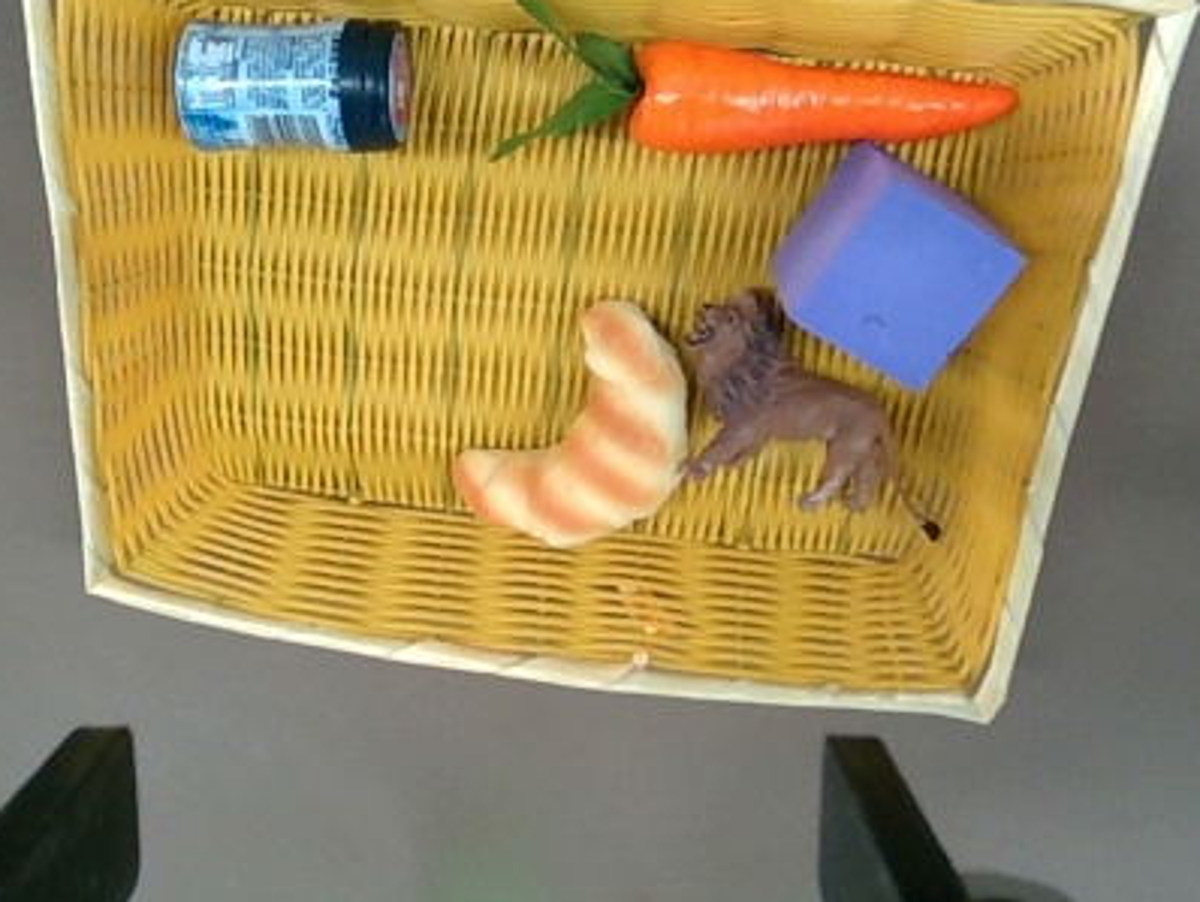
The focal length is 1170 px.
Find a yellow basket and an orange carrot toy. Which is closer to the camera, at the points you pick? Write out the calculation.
Yellow basket: at (303, 324), depth ≈ 50.5 cm
Orange carrot toy: at (697, 98), depth ≈ 41.9 cm
Comparison: 41.9 < 50.5
Closer to the camera: orange carrot toy
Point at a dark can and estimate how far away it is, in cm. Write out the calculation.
Location: (330, 82)
Edge pixels: (176, 84), (411, 84)
Size in pixels = 411 - 176 = 235 px
Real size ≈ 8.3 cm
Distance from the camera = focal length · real size / size in pixels = 1170 · 8.3 / 235 = 41.3 cm
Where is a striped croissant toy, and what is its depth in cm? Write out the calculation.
Location: (577, 490)
Edge pixels: (517, 529), (674, 350)
Size in pixels = √((674 - 517)² + (529 - 350)²) = 238 px
Real size ≈ 10.3 cm
Distance from the camera = focal length · real size / size in pixels = 1170 · 10.3 / 238 = 50.6 cm
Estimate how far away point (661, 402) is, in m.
0.472
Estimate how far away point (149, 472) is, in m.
0.509
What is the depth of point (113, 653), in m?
0.589
